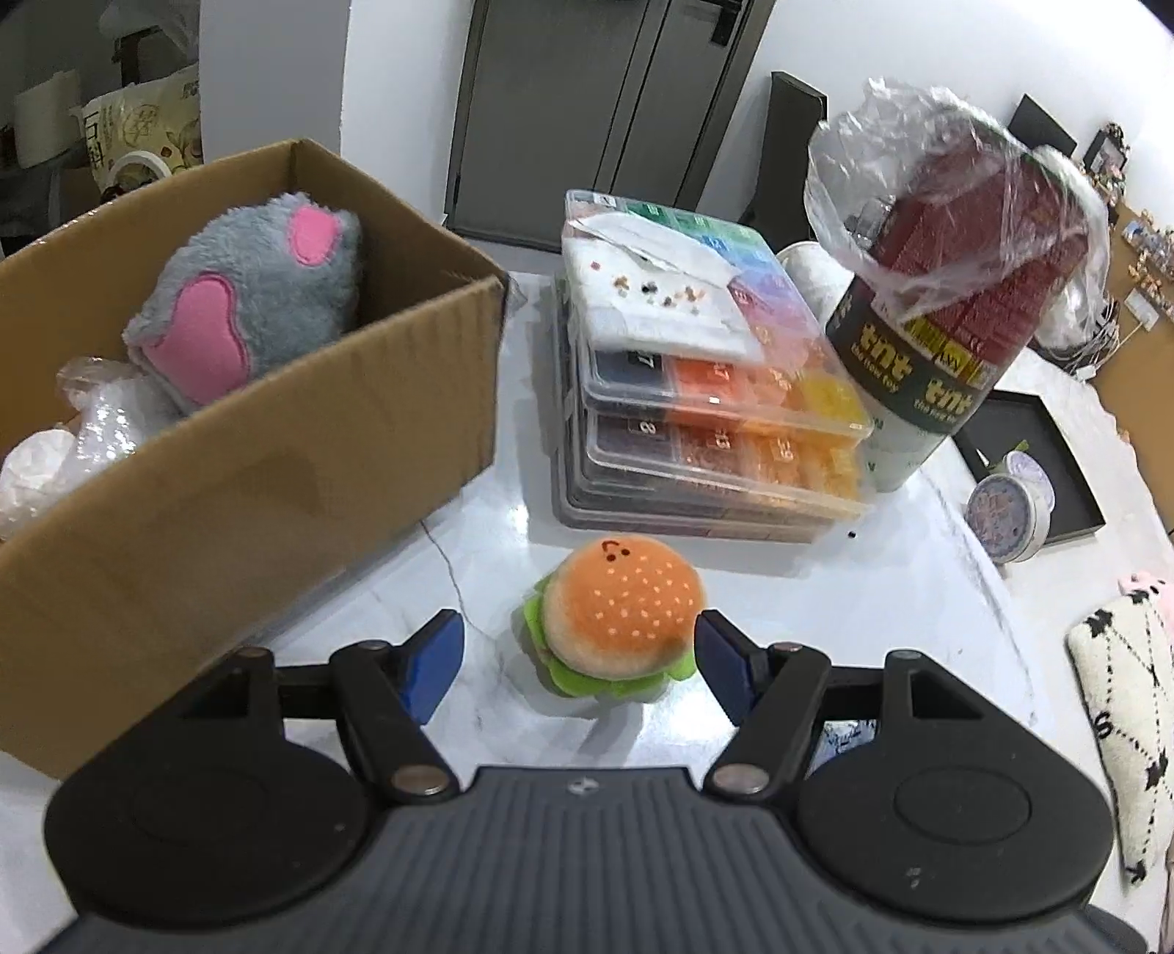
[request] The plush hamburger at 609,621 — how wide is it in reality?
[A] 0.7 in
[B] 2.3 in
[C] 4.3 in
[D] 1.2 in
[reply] [B] 2.3 in
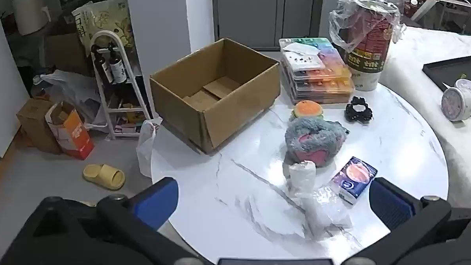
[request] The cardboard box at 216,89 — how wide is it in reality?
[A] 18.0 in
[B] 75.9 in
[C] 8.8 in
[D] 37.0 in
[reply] [C] 8.8 in
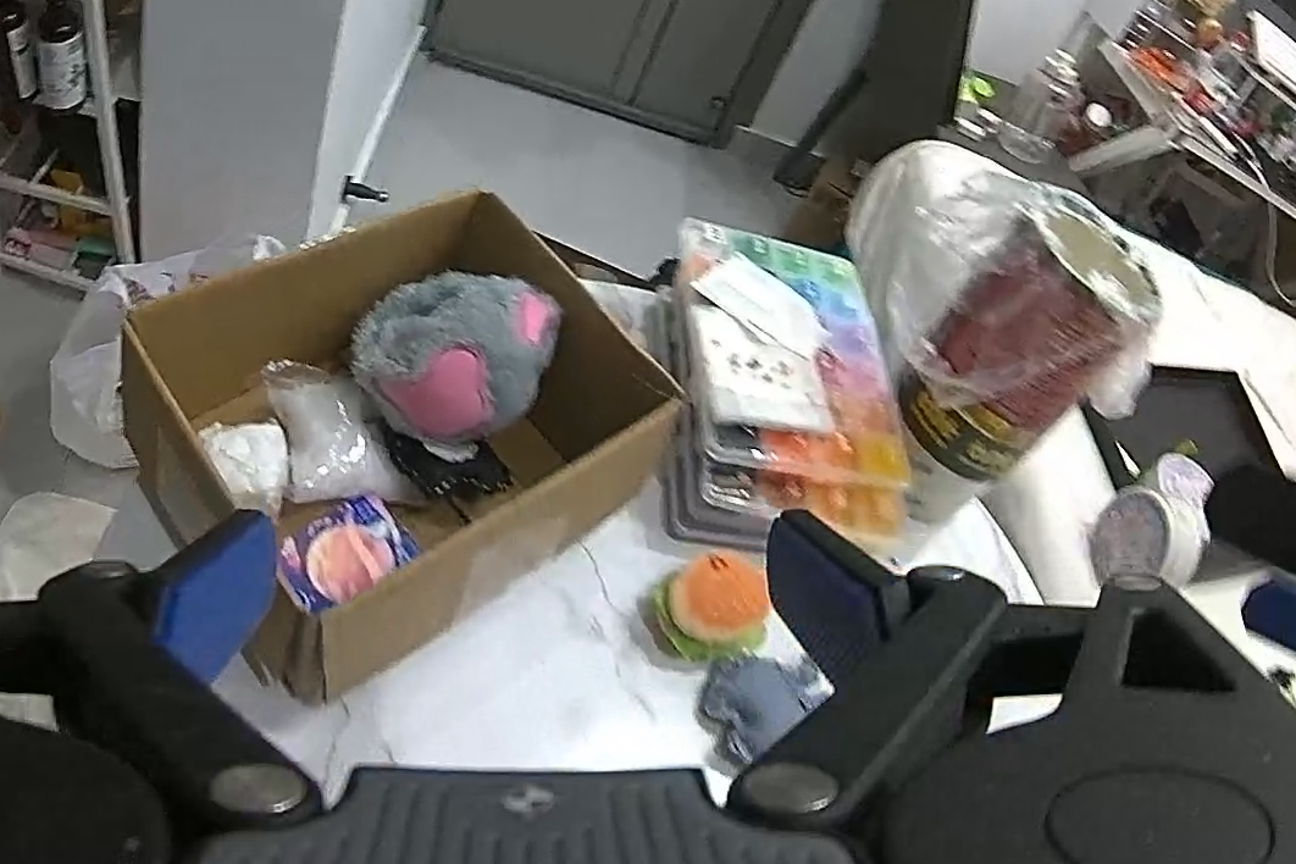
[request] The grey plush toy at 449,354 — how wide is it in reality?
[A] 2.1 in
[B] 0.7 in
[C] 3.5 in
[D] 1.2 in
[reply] [C] 3.5 in
